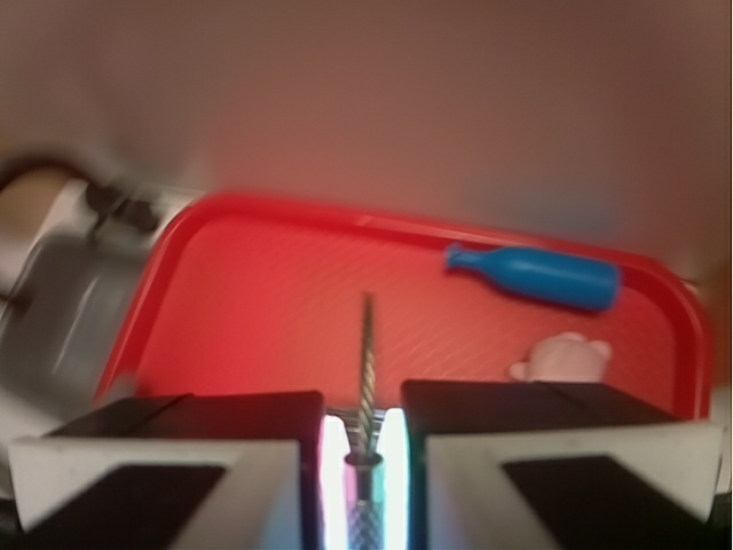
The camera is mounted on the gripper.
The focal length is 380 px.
Input: distance camera the red tray at (x=285, y=287)
Roughly is fine.
Output: 295mm
Input: Kindly provide the distance between the spot at (x=686, y=127) and the red tray at (x=285, y=287). Roughly is fine.
Output: 269mm
Input: Between the spot at (x=585, y=253) and the spot at (x=506, y=69), what's closest to the camera?
Output: the spot at (x=506, y=69)
Input: Compute the depth of the spot at (x=352, y=367) in camera coordinates. Roughly is fine.
Output: 267mm
Input: Can you tell how far the spot at (x=686, y=127) is from the camera? Roughly is fine.
Output: 179mm
